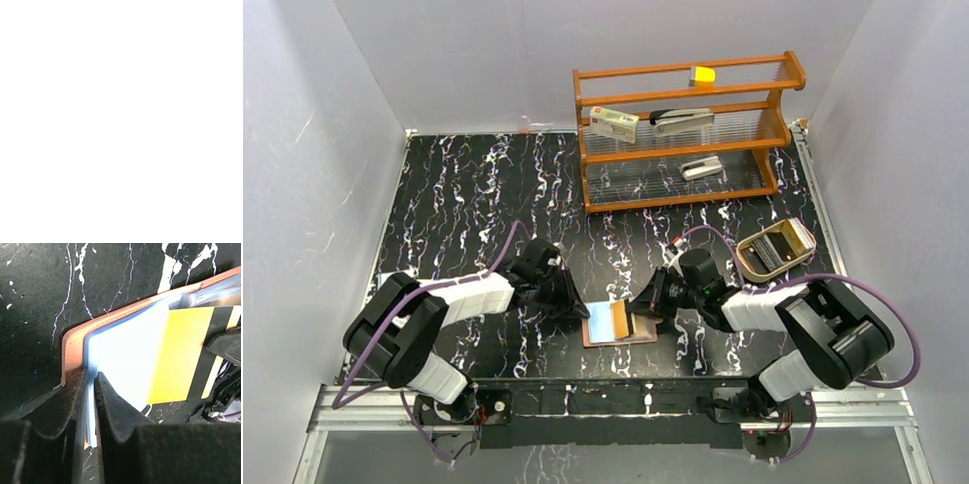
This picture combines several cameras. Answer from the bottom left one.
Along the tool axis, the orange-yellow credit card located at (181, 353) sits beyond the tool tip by 0.031 metres.
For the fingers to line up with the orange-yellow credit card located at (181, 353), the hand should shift 0.061 metres to the right.
